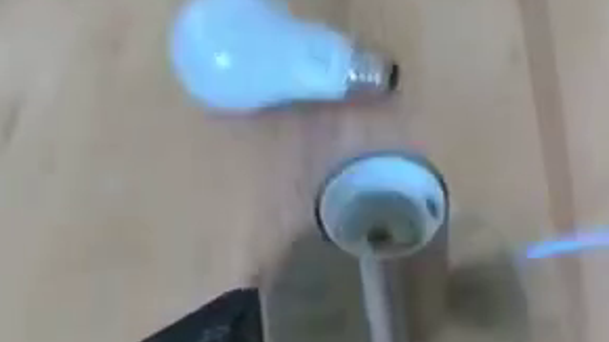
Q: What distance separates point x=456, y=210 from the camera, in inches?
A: 11.0
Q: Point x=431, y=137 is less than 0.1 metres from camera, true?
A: No
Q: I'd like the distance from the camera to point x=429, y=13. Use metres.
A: 0.365
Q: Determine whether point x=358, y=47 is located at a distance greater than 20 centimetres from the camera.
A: Yes
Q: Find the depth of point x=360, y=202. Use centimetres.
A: 21.0
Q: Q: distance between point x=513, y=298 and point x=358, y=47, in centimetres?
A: 15.0
